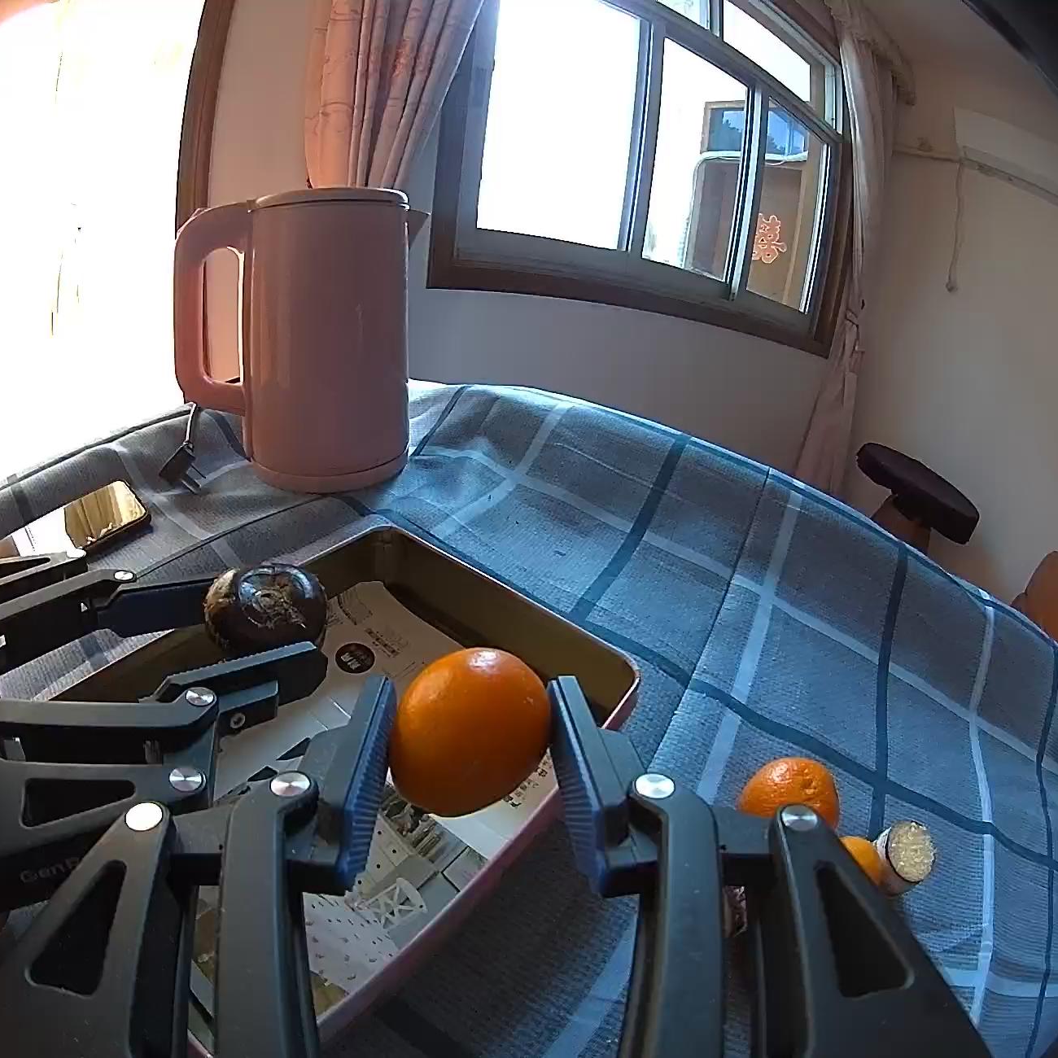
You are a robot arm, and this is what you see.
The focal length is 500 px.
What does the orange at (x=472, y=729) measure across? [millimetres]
Probably around 33 millimetres.
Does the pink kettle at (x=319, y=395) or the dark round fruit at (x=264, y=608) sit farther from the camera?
The pink kettle sits farther back.
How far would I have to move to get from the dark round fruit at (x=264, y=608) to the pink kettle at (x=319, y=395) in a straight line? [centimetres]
~24.1 centimetres
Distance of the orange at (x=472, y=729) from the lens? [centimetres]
The camera is 9.9 centimetres from the orange at (x=472, y=729).
